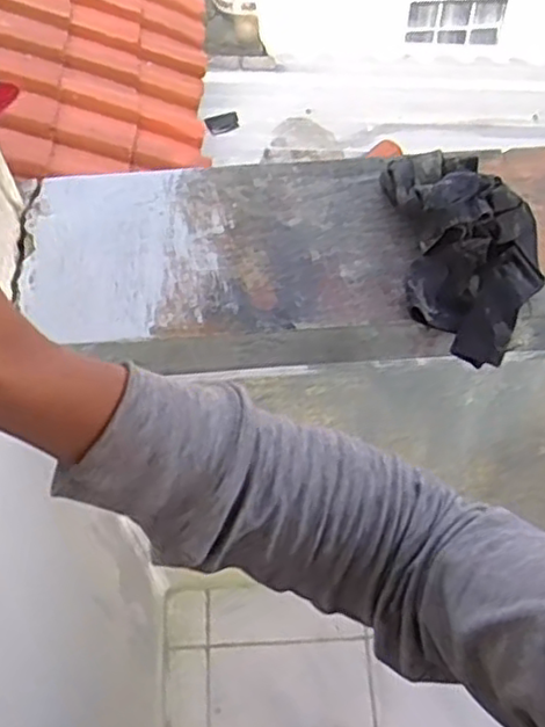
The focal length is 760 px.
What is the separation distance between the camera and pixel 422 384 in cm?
93.1

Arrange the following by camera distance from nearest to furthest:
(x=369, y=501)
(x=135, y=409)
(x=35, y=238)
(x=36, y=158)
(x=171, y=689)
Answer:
1. (x=135, y=409)
2. (x=369, y=501)
3. (x=35, y=238)
4. (x=171, y=689)
5. (x=36, y=158)

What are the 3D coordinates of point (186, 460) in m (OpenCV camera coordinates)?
(-0.036, 0.040, 0.317)

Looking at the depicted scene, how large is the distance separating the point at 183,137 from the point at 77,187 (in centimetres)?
201.9

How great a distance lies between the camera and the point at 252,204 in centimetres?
79.5

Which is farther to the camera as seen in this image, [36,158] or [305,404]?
[36,158]

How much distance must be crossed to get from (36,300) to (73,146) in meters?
1.880

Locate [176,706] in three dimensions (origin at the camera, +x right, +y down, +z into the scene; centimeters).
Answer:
(-17.1, 61.4, 137.8)

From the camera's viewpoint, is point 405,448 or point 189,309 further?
point 405,448

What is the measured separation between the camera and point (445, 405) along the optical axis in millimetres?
957

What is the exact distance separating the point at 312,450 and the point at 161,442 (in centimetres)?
7.5

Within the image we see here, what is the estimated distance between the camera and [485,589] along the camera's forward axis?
0.317 m

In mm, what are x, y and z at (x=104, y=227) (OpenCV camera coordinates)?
(-173, -141, 791)

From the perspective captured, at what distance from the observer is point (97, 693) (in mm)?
971

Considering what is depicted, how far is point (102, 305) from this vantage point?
0.735 meters

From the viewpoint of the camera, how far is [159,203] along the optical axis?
2.624 feet

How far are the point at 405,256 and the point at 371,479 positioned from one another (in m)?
0.418

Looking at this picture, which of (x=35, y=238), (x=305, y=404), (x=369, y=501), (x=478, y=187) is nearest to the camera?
(x=369, y=501)

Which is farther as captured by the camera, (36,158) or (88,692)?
(36,158)

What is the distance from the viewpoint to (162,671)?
1384 millimetres

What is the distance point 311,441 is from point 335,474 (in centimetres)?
1.9

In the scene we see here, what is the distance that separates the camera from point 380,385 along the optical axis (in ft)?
3.037

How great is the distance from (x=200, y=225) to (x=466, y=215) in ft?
0.873
